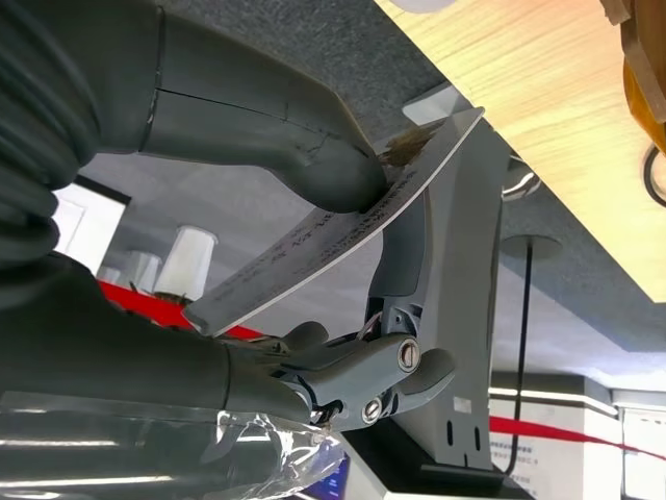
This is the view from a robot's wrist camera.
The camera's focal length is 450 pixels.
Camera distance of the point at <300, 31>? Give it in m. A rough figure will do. That's 1.21 metres.
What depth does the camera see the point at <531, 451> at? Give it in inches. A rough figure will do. Around 192 inches.
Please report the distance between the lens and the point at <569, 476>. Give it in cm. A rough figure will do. 451 centimetres or so.
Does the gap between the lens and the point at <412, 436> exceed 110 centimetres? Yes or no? no
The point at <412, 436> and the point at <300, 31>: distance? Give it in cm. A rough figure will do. About 105 centimetres apart.
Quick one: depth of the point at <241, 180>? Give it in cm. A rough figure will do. I'd say 213 centimetres.
